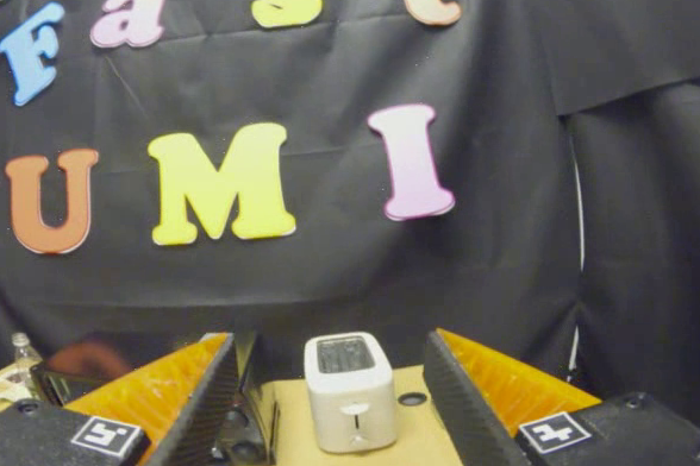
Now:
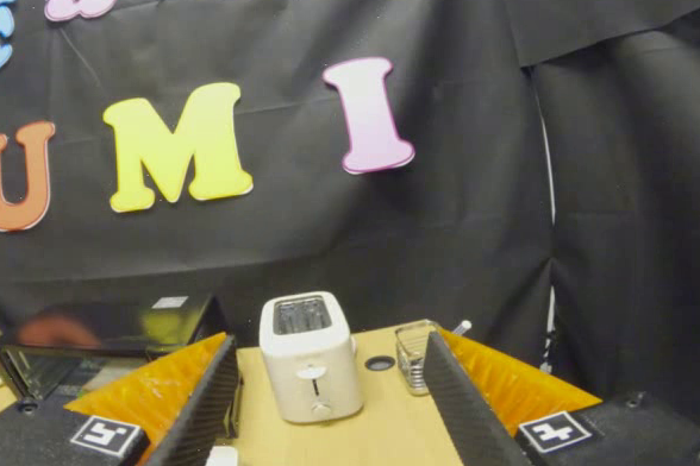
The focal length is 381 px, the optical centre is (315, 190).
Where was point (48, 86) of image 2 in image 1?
[92, 112]
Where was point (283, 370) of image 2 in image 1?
[328, 406]
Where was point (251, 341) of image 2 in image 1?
[292, 375]
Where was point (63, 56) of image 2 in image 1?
[108, 83]
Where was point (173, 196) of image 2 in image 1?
[216, 233]
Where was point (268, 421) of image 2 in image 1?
[306, 450]
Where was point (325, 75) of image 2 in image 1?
[370, 120]
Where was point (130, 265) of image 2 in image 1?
[169, 296]
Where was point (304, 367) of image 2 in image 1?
[347, 404]
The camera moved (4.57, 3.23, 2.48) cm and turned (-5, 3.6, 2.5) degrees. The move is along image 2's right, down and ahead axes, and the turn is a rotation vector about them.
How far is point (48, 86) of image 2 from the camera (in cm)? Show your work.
Same point in image 1: (92, 112)
Lens distortion: too large to triangulate
Depth ≈ 78.8 cm
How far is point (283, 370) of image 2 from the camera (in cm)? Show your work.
Same point in image 1: (328, 406)
Lens distortion: too large to triangulate
Depth ≈ 46.7 cm
